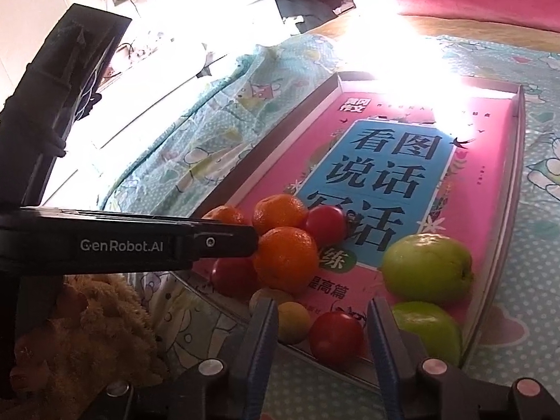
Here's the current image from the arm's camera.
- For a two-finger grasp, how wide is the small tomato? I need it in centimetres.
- That'd be about 2.8cm.
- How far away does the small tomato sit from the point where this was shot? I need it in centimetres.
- Looks like 14.7cm.
